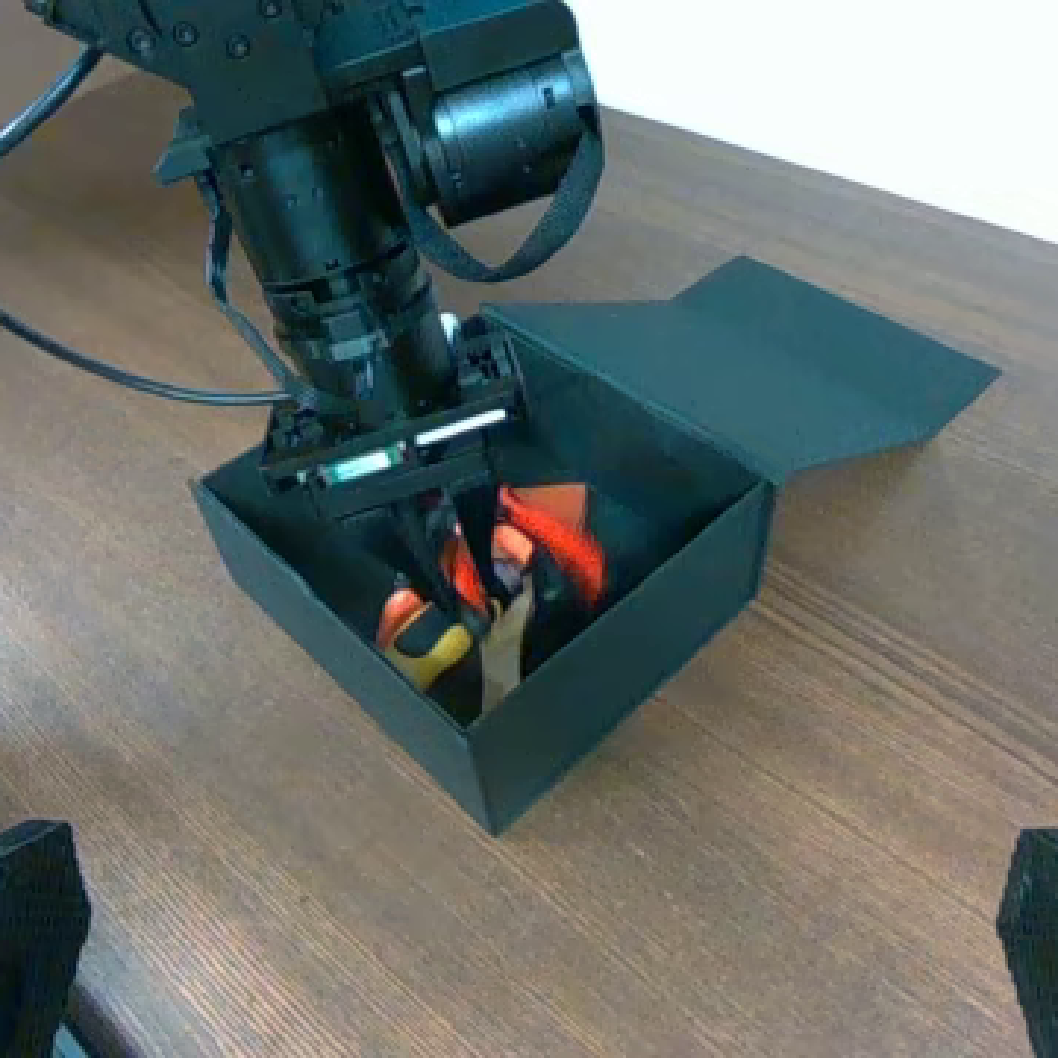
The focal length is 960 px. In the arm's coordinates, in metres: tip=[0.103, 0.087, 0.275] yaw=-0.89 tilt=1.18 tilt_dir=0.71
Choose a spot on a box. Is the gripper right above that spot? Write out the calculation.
Box: pixel (709, 392)
Spot straight below the gripper: below the image
Gap right in the image ≈ 0.072 m
Gap up in the image ≈ 0.353 m
Image right, in the arm's axes = (cos(yaw), sin(yaw)) = (cos(-0.89), sin(-0.89)) = (0.629, -0.777)
Image up, in the arm's axes = (-sin(yaw), cos(yaw)) = (0.777, 0.629)
Move = gap right * image right + gap up * image up = 0.072 * (0.629, -0.777) + 0.353 * (0.777, 0.629) = (0.320, 0.166) m
Target = tip + move = (0.103, 0.087) + (0.320, 0.166) = (0.423, 0.253) m
Length of the move = sqrt(0.320^2 + 0.166^2) = 0.360 m
Lined up (within 0.02 m)? 0.360 >= 0.02, so no
